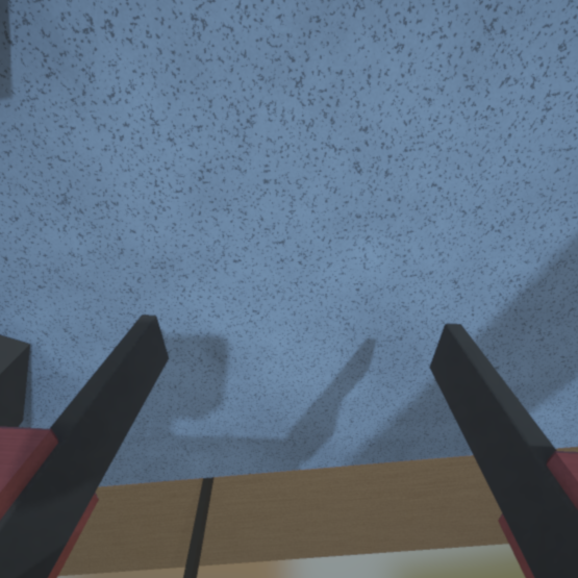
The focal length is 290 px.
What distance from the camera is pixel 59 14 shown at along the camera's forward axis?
7.7cm

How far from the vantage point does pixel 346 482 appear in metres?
2.30

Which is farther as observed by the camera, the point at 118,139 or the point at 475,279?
the point at 475,279

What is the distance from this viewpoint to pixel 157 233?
4.41 inches

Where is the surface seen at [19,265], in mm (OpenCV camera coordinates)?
(-110, -10, 118)

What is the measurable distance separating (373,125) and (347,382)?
0.13 meters

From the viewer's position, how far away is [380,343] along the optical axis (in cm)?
14.8

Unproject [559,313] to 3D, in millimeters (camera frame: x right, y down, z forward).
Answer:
(132, 12, 140)

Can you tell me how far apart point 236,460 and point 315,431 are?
0.215 feet

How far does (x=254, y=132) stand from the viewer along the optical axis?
94mm

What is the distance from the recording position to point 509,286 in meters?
0.13

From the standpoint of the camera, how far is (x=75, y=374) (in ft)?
0.51

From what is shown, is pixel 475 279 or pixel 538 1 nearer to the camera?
pixel 538 1

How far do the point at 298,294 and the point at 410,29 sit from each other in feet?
0.31

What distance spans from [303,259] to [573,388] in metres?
0.19

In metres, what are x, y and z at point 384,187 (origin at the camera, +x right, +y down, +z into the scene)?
(0.035, -0.037, 0.105)

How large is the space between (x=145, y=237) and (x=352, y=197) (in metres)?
0.08

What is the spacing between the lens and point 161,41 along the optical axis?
0.08 m

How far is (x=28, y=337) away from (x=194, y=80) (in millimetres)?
141

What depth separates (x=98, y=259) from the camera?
0.386 ft
